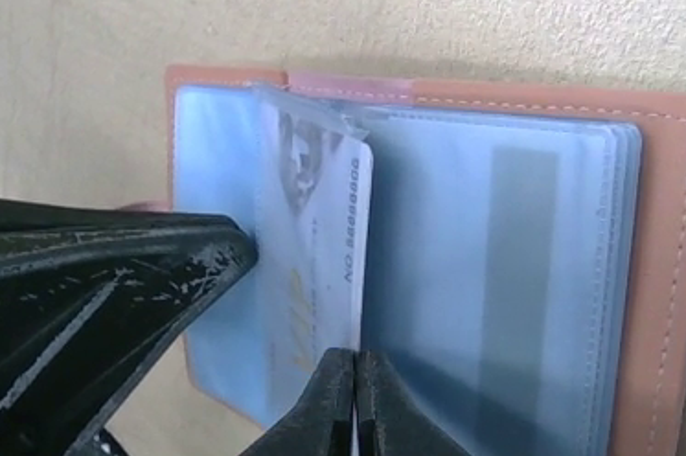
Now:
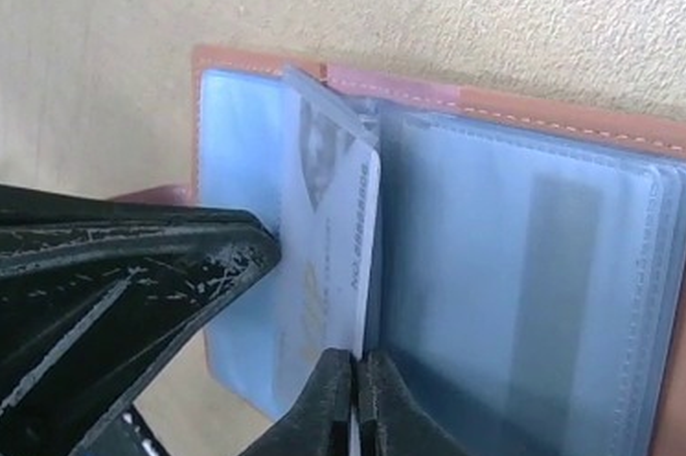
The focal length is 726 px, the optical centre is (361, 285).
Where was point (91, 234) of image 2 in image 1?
[79, 237]
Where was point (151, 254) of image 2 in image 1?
[137, 255]
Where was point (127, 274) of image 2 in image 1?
[114, 276]
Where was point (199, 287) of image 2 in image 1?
[183, 288]
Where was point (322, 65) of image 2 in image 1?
[284, 73]
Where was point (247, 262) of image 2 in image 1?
[227, 261]
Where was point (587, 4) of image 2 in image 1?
out of view
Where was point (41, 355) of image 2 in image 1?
[33, 358]
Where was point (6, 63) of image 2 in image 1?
out of view
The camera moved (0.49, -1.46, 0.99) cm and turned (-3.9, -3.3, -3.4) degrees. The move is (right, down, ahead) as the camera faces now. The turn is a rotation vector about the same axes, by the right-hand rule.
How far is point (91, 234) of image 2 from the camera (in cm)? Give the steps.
Same point in image 1: (79, 237)
Lens distortion: small
Without the rotation = (79, 237) rotated by (3.9, 3.3, 3.4) degrees = (129, 173)
Parallax in y = 173 − 234 = -61 px
Pixels from centre = 173 − 285 = -112 px
Depth = (focal length × move down − pixels from centre × move ahead) / parallax = (726 × (-1.46) − (-112) × 0.99) / (-61) = (-1059.96 − (-110.88)) / (-61) = -949.08 / (-61) = 15.6 cm
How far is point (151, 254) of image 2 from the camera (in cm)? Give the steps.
Same point in image 1: (137, 255)
Lens distortion: small
Without the rotation = (137, 255) rotated by (3.9, 3.3, 3.4) degrees = (184, 194)
Parallax in y = 194 − 254 = -60 px
Pixels from centre = 194 − 285 = -91 px
Depth = (focal length × move down − pixels from centre × move ahead) / parallax = (726 × (-1.46) − (-91) × 0.99) / (-60) = (-1059.96 − (-90.09)) / (-60) = -969.87 / (-60) = 16.2 cm
